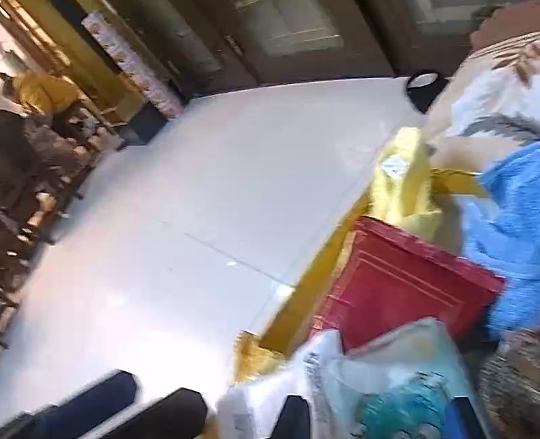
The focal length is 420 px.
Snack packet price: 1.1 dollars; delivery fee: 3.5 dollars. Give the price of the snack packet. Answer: The snack packet costs 1.1 dollars.
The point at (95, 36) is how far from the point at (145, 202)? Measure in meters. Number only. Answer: 1.107
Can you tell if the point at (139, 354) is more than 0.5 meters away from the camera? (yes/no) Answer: yes
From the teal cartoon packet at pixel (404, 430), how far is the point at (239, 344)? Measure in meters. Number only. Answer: 0.135
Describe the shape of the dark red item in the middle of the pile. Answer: It is roughly rectangular and flat, with straight edges.
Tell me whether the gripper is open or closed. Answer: The gripper looks open, with its dark tips spread apart along the bottom of the view.
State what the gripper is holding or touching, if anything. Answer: The gripper does not clearly appear to be holding anything, though its dark tips are close to the packets at the bottom of the view.
